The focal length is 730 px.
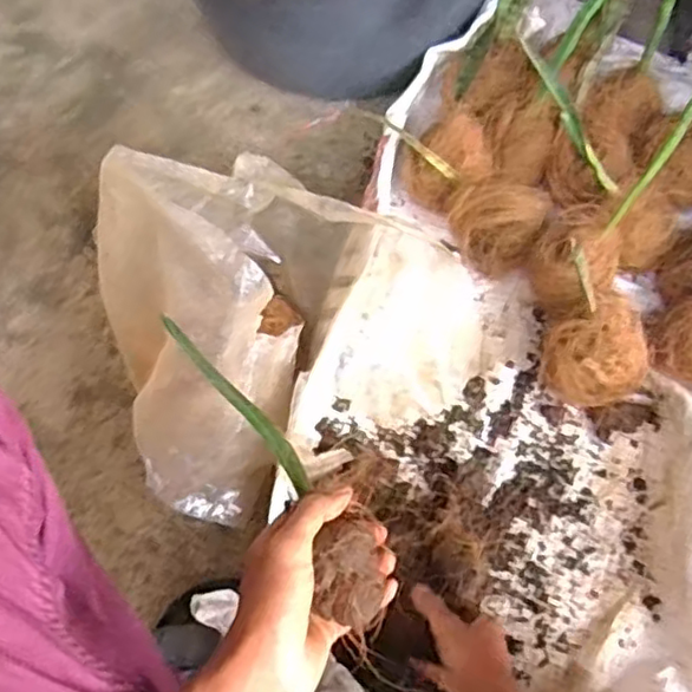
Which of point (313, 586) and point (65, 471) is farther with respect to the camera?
point (65, 471)

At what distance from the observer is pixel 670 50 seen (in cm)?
80.1

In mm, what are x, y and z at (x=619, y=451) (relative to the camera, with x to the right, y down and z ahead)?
(276, 107, 736)

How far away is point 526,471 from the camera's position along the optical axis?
2.446ft

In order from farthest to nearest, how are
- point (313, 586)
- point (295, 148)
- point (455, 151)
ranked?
point (295, 148)
point (455, 151)
point (313, 586)

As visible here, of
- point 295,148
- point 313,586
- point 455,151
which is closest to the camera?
point 313,586

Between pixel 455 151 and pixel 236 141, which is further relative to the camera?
pixel 236 141

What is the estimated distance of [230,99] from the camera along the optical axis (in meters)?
0.894

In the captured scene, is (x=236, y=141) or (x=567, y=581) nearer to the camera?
(x=567, y=581)

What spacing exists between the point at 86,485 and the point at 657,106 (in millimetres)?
718

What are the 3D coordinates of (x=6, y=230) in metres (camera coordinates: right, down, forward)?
(-0.408, -0.138, 0.877)

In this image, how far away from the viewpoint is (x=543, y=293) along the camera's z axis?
744 millimetres

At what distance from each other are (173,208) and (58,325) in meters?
0.316

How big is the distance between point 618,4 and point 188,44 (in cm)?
50.7

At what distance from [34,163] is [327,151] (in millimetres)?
360

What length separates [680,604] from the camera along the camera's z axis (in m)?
0.665

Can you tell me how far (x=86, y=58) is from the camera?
919mm

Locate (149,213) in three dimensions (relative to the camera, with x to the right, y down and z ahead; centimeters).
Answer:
(-16.8, -11.3, 62.2)

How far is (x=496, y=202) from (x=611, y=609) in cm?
41.0

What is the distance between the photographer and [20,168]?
0.889 m

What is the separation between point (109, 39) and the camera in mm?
928

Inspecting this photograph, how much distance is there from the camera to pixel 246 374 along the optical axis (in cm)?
68.5

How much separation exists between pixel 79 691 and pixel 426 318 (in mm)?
462
